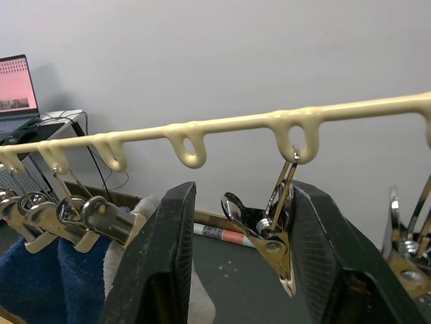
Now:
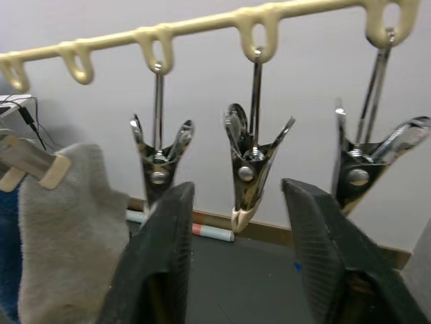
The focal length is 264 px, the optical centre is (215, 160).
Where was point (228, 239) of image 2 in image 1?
hidden
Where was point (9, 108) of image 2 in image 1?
[63, 124]
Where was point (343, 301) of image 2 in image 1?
on the gripper
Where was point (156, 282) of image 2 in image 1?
on the gripper
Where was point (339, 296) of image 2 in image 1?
on the gripper
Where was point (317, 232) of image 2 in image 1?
on the gripper
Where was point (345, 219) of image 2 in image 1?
on the gripper
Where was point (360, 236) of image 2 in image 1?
on the gripper
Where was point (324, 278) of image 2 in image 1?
on the gripper
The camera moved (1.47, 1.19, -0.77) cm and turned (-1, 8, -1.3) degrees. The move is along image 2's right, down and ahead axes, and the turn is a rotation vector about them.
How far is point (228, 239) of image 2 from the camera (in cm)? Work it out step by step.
Same point in image 1: hidden, so can't triangulate
Depth ≈ 109.9 cm
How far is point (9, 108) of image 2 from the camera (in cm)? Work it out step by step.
Same point in image 1: (63, 124)
Lens distortion: small
Without the rotation = (63, 124) rotated by (1, -8, 1.3) degrees = (10, 111)
Parallax in y = 111 - 108 = 3 px, too small to triangulate
Depth ≈ 85.6 cm
